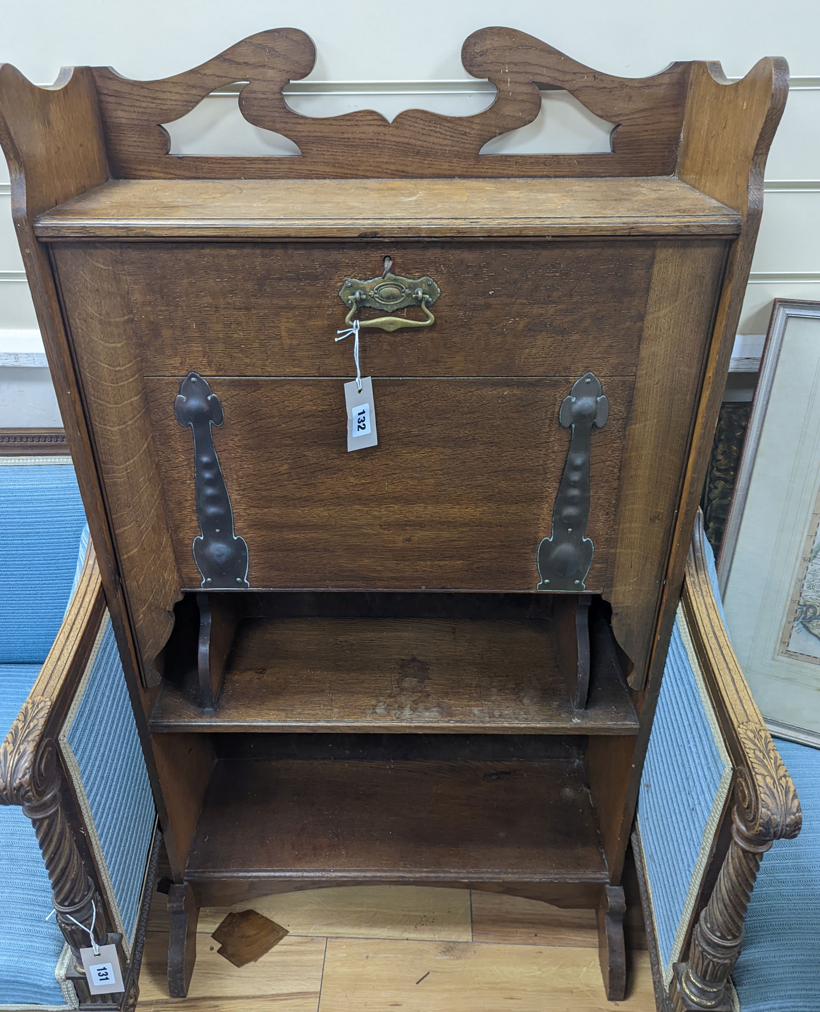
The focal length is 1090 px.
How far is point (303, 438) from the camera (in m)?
1.221
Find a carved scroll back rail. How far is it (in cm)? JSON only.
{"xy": [405, 133], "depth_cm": 136.0}
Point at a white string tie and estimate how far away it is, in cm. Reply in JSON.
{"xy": [355, 348], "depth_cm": 115.6}
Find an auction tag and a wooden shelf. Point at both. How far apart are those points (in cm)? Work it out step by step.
Auction tag: at (360, 415), depth ~ 119.5 cm
Wooden shelf: at (384, 212), depth ~ 116.1 cm
Difference in the image plane ~ 21.6 cm
Depth difference = 119.5 - 116.1 = 3.4 cm
Distance = sqrt(difference in the image plane**2 + depth difference**2) = sqrt(21.6**2 + 3.4**2) = 21.9 cm
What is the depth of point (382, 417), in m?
1.206
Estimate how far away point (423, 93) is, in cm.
138.8
